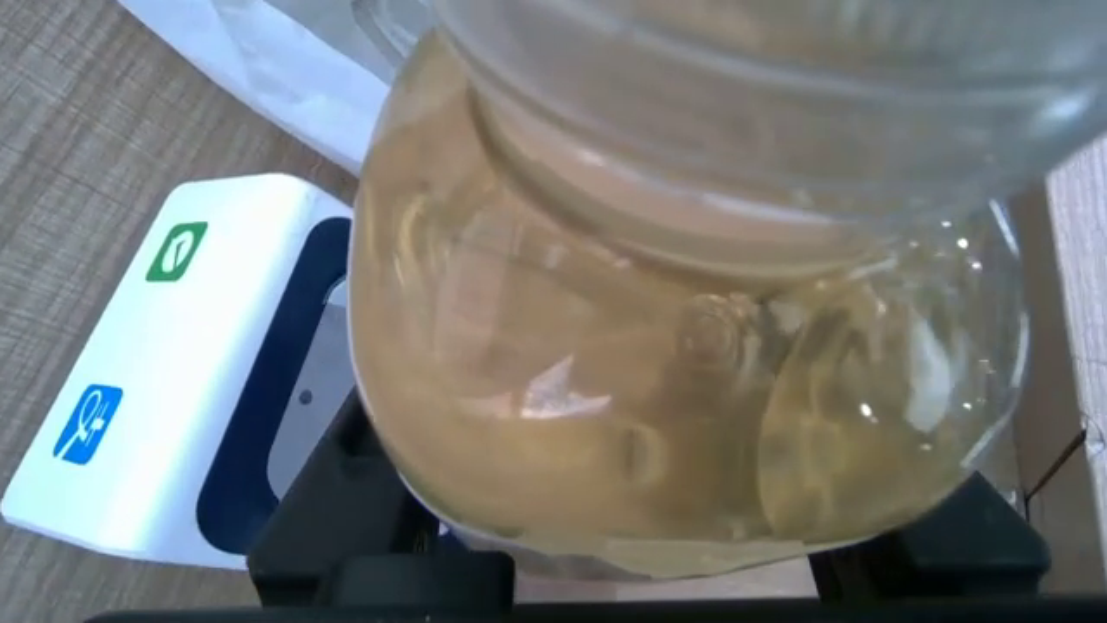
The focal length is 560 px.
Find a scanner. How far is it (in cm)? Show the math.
Location: (191, 390)
Opposite edges: (114, 554), (316, 187)
Apparent size = √((316 - 114)² + (554 - 187)²) = 419 px
Actual size ≈ 8.4 cm
Depth = focal length · actual size / apparent size = 560 · 8.4 / 419 = 11.2 cm
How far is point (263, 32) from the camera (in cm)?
12.0
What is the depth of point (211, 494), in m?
0.111
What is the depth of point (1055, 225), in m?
0.236
